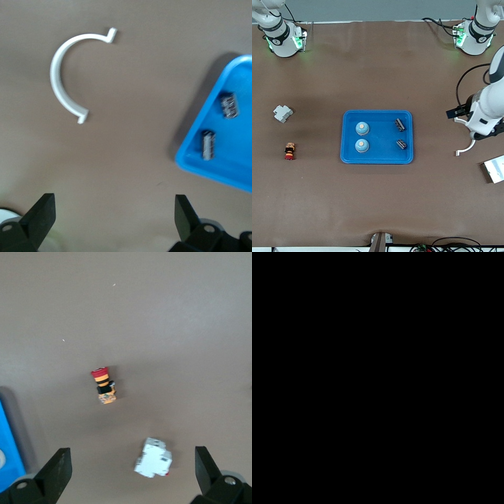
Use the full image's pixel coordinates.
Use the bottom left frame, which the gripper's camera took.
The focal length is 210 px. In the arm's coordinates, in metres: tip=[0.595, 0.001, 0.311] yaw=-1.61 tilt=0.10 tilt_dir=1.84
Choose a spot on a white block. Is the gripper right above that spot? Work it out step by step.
White block: pixel (154, 458)
Going straight down, the gripper lands at: (153, 380)
Gap right in the picture ≈ 0.002 m
Gap up in the picture ≈ -0.171 m
Picture right, in the arm's axes = (cos(yaw), sin(yaw)) = (cos(-1.61), sin(-1.61)) = (-0.039, -0.999)
Picture up, in the arm's axes = (-sin(yaw), cos(yaw)) = (0.999, -0.039)
Move = gap right · picture right + gap up · picture up = 0.002 · (-0.039, -0.999) + (-0.171) · (0.999, -0.039) = (-0.171, 0.005) m
Goal = tip + move = (0.595, 0.001) + (-0.171, 0.005) = (0.424, 0.006) m
Length of the move = √((-0.171)² + 0.005²) = 0.171 m
Lined up (within 0.02 m)? 0.171 ≥ 0.02, so no
